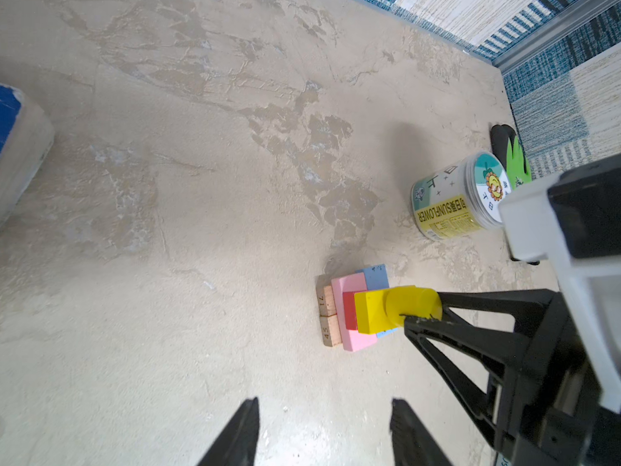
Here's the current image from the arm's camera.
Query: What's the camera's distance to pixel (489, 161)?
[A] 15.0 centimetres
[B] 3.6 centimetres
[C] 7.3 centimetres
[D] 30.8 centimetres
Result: D
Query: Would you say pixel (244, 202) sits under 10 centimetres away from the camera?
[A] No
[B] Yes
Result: A
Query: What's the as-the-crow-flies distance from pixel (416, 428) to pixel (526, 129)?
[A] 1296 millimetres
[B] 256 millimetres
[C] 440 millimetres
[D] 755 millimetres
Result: D
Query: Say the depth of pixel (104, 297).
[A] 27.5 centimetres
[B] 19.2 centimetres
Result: B
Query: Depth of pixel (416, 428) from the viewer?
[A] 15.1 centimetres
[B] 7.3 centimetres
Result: B
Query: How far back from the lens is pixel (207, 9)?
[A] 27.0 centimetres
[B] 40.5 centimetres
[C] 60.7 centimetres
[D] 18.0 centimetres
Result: A
